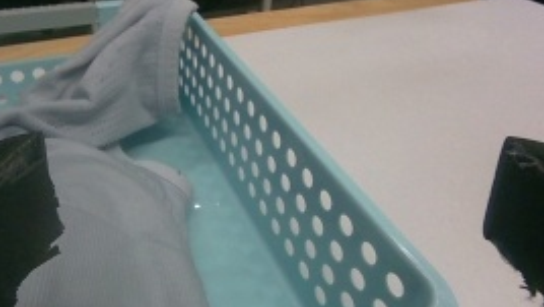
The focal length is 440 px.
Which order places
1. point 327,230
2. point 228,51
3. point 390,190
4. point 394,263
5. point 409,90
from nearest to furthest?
point 394,263, point 327,230, point 228,51, point 390,190, point 409,90

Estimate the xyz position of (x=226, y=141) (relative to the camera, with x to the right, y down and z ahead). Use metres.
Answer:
(-0.030, -0.008, 0.284)

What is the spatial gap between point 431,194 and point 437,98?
13.6 cm

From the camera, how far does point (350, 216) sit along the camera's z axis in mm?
181

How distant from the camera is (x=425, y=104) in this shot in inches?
16.01

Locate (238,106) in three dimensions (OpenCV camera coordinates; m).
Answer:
(-0.020, -0.028, 0.258)

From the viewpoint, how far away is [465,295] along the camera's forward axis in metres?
0.25

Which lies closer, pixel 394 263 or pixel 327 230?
pixel 394 263

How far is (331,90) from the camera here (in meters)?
0.41

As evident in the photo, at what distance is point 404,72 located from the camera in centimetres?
45.2

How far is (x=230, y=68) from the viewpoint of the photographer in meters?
0.26

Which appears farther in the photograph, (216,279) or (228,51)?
(228,51)

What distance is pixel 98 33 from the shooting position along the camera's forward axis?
0.867 feet

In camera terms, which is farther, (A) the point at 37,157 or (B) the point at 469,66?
(B) the point at 469,66

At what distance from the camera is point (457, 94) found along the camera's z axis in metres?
0.43

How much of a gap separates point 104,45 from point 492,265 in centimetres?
26.6

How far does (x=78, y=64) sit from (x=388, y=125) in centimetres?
24.6

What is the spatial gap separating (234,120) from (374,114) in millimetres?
160

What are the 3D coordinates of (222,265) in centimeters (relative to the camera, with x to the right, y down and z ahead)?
(-2.8, 6.1, 24.4)

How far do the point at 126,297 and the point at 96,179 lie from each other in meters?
0.06

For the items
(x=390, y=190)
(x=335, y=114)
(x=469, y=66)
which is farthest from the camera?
(x=469, y=66)

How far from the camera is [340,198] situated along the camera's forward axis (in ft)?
0.61

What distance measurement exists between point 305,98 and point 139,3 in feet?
0.56
